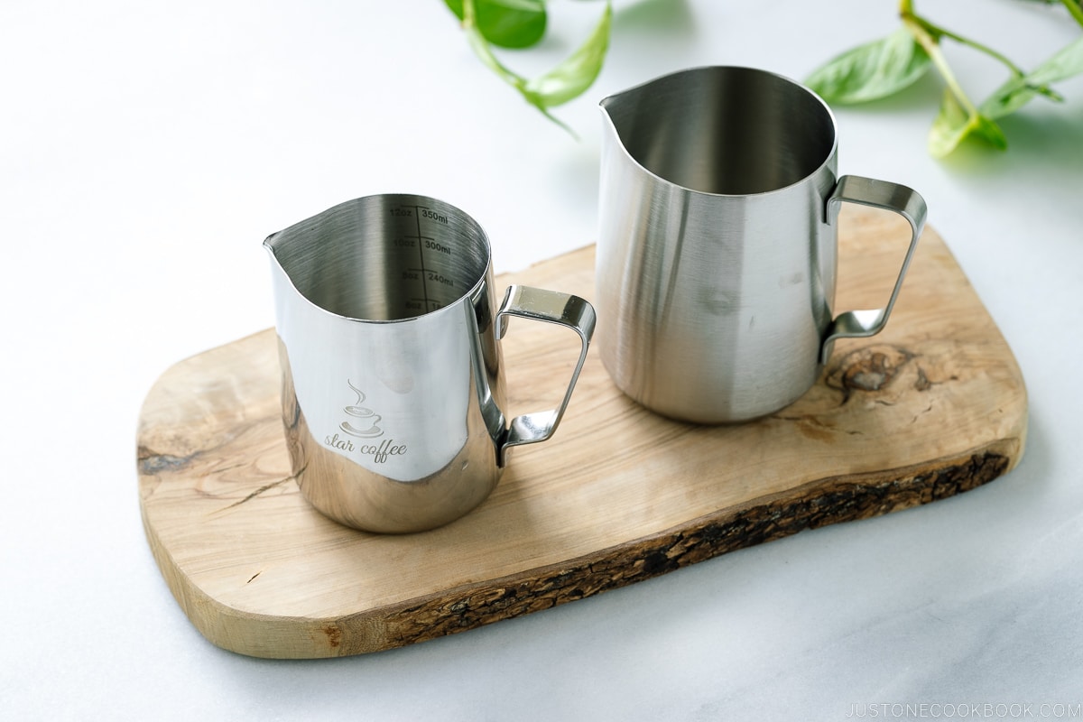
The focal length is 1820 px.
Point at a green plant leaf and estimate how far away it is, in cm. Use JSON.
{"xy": [871, 69], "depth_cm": 92.3}
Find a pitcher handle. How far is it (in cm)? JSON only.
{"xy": [892, 204], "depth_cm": 67.3}
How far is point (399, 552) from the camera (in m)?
0.676
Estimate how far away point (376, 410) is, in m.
0.644
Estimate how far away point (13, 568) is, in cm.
70.8
